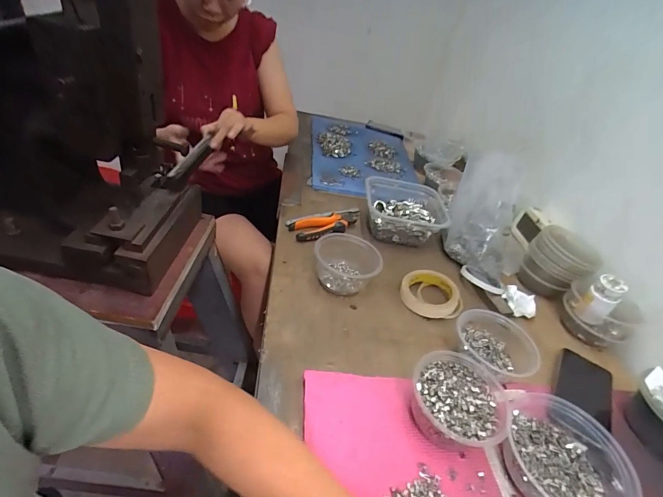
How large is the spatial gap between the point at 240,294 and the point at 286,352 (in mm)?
432

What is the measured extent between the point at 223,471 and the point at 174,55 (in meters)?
0.769

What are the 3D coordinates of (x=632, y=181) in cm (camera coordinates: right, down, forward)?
(61.3, -13.5, 72.7)

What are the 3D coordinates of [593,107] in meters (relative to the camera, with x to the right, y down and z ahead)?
(0.477, -0.256, 0.650)

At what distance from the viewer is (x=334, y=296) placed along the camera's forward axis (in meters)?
0.599

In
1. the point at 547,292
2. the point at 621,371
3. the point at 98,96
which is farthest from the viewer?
the point at 547,292

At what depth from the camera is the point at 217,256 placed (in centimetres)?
82.5

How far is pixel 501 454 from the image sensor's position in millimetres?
431

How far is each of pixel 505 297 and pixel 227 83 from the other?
774 mm

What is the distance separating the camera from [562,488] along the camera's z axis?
14.73 inches

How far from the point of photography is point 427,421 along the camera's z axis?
40.7cm

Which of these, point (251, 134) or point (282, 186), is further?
point (282, 186)

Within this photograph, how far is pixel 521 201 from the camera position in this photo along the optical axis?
0.844 m

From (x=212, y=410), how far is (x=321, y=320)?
25.6 centimetres

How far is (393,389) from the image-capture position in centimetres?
47.1

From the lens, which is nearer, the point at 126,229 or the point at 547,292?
the point at 126,229

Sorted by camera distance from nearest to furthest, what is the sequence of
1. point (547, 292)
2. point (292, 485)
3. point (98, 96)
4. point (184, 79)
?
1. point (292, 485)
2. point (98, 96)
3. point (547, 292)
4. point (184, 79)

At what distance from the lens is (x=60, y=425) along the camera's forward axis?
0.752ft

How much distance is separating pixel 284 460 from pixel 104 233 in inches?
16.37

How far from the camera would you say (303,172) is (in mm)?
945

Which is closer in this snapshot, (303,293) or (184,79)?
(303,293)

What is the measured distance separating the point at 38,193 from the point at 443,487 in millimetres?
670

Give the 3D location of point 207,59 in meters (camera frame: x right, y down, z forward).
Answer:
(-0.277, -0.420, 0.795)
